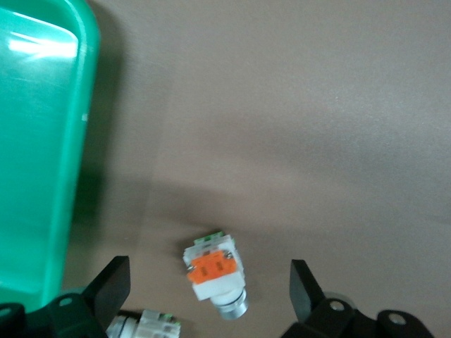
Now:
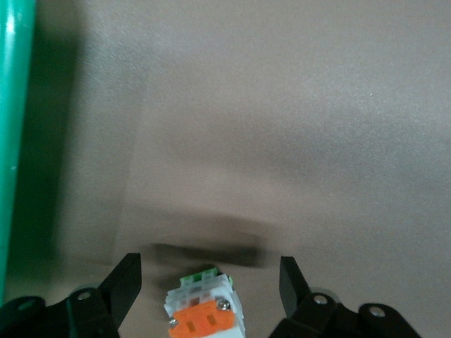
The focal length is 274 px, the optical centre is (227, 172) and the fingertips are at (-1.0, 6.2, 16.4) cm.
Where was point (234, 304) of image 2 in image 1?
[236, 256]
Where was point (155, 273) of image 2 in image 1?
[174, 236]
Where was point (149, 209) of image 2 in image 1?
[172, 186]
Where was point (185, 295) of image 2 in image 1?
[199, 249]
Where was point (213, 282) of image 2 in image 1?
[220, 240]
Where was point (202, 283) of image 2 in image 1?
[211, 241]
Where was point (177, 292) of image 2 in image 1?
[192, 248]
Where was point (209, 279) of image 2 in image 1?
[217, 239]
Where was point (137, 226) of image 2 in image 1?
[162, 199]
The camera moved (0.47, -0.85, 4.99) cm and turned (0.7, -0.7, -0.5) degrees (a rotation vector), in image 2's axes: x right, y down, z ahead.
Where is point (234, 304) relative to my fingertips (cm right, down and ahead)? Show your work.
Same point in image 1: (236, 256)
Lens distortion: small
With the camera's turn undone = (236, 256) rotated by (-0.7, 0.7, 0.5) degrees = (239, 260)
Shift in y = 260 - 304 = -44 px
Pixels from centre = 260 - 172 = 88 px
Depth = (focal length * move down - pixels from centre * move ahead) / shift = (274 * (-0.85) - 88 * 4.99) / (-44) = (-232.9 - 439.12) / (-44) = -672.02 / (-44) = 15.3 cm
Right of the camera = (x - centre x) * depth / focal length = (234 - 227) * 15.3 / 274 = 0.4 cm
Down from the camera = (y - centre y) * depth / focal length = (304 - 172) * 15.3 / 274 = 7.4 cm
From the fingertips = (right, down, depth) - fingertips = (0.4, 7.4, 15.3) - (-1.0, 6.2, 16.4) = (1.4, 1.2, -1.1) cm
Between the fingers? maybe
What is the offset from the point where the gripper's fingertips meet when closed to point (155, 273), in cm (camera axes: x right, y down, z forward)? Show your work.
Same point in image 1: (174, 236)
Lens distortion: small
With the camera's turn undone = (174, 236) rotated by (-0.7, 0.7, 0.5) degrees = (177, 239)
Shift in y = 239 - 273 = -34 px
Pixels from centre = 239 - 172 = 67 px
Depth = (focal length * move down - pixels from centre * move ahead) / shift = (274 * (-0.85) - 67 * 4.99) / (-34) = (-232.9 - 334.33) / (-34) = -567.23 / (-34) = 16.7 cm
Right of the camera = (x - centre x) * depth / focal length = (155 - 227) * 16.7 / 274 = -4.4 cm
Down from the camera = (y - centre y) * depth / focal length = (273 - 172) * 16.7 / 274 = 6.2 cm
From the fingertips = (right, down, depth) - fingertips = (-4.4, 6.2, 16.7) - (-1.0, 6.2, 16.4) = (-3.4, 0.0, 0.3) cm
Between the fingers? maybe
